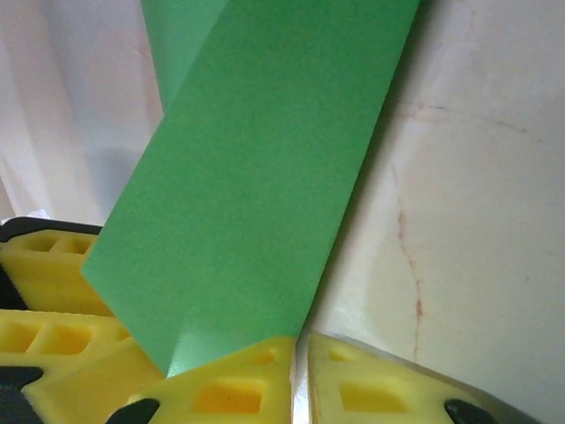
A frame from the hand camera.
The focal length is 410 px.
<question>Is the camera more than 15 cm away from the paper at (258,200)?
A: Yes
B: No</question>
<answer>B</answer>
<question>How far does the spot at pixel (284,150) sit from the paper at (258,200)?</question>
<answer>1.2 cm.</answer>
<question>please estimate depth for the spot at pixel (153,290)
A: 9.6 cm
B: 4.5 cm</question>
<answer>A</answer>
